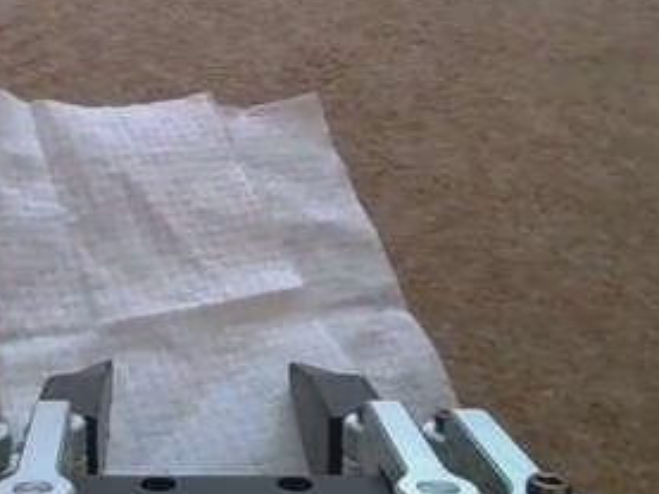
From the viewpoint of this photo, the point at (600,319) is 284 mm away.
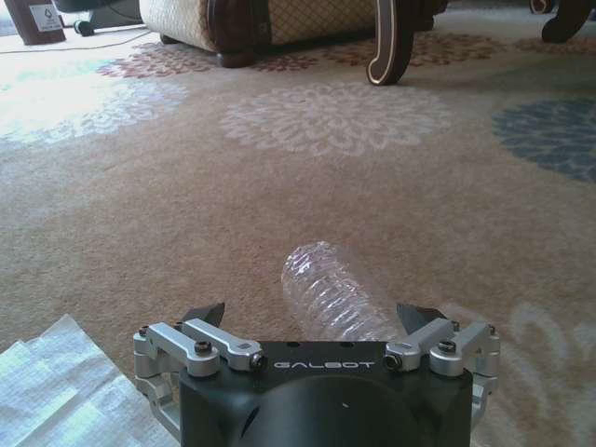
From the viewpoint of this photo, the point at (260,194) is 476 mm away.
